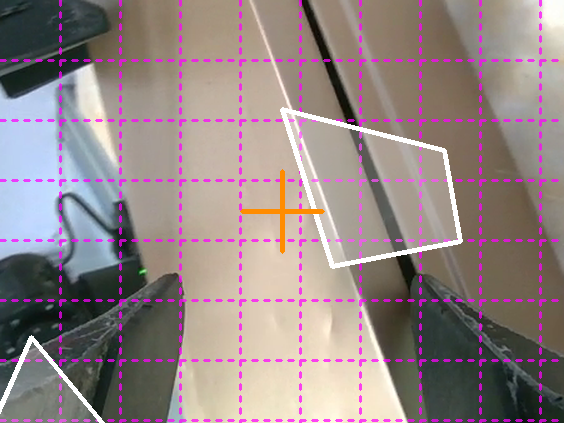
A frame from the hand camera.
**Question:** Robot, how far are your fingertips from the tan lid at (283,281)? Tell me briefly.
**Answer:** My estimate: 2.5 cm.

